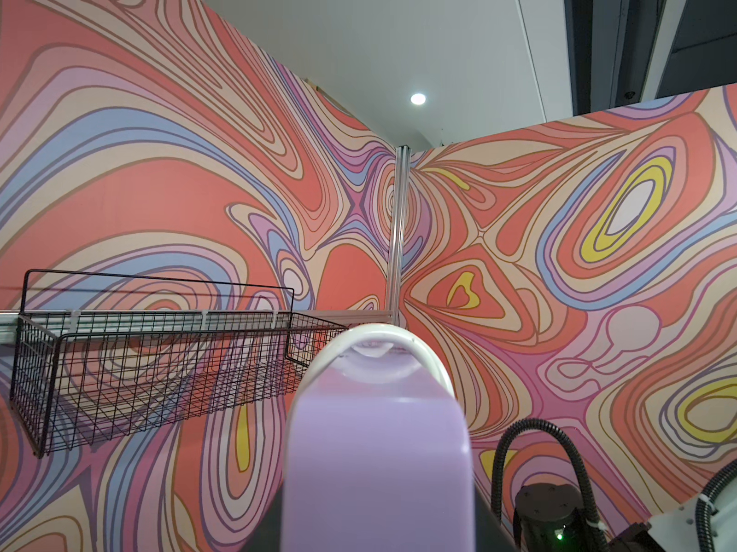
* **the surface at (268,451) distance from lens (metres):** 0.654
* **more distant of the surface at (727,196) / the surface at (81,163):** surface at (727,196)
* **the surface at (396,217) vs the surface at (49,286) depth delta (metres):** 0.609
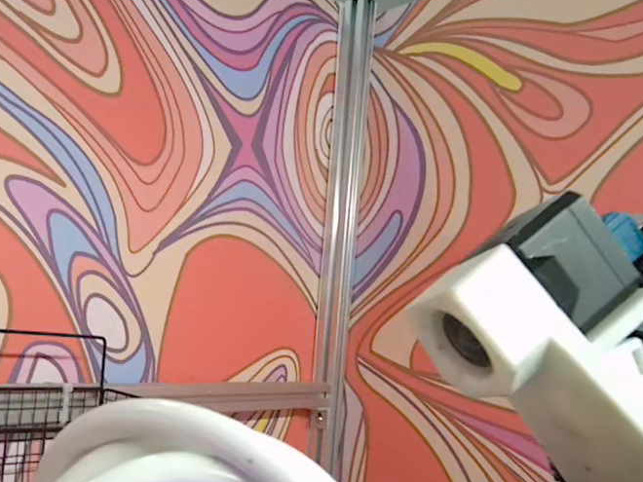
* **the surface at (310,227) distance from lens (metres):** 0.939
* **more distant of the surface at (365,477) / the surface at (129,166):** surface at (365,477)
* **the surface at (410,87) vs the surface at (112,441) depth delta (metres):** 0.846
